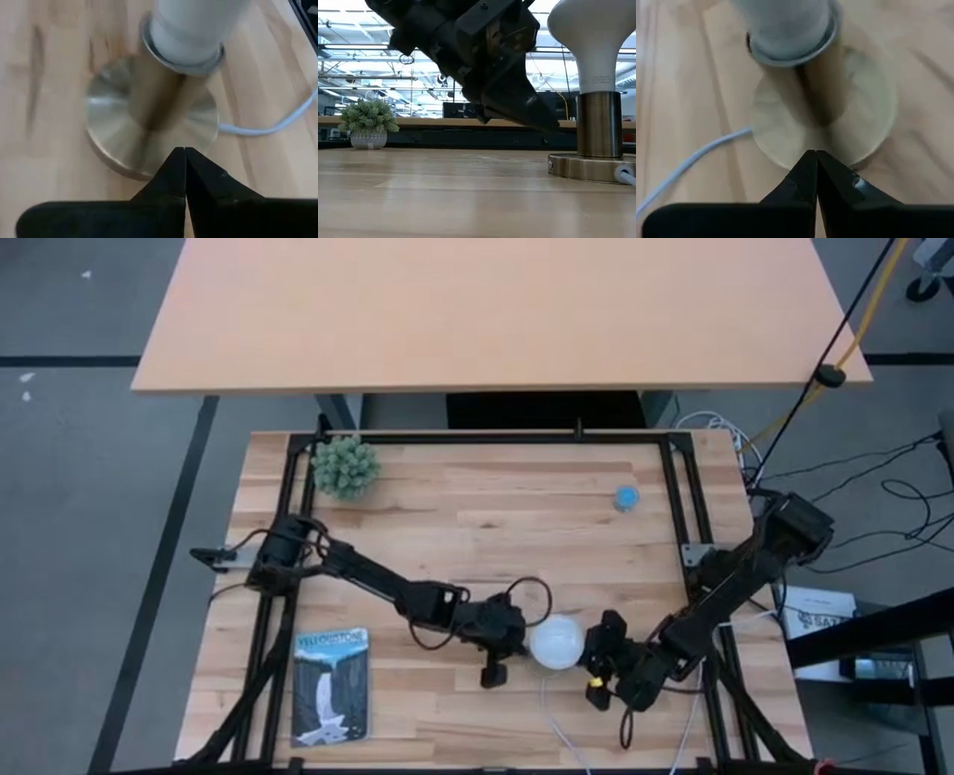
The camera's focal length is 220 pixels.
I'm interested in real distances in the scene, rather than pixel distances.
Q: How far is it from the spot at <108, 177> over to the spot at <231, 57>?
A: 16.7 cm
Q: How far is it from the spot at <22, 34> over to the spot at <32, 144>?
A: 9.6 cm
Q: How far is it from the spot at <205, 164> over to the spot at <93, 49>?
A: 14.8 cm
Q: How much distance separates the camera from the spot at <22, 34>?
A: 17.5 cm
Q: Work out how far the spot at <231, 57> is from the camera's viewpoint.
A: 21.8 cm
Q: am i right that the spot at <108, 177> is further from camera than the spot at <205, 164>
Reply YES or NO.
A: YES
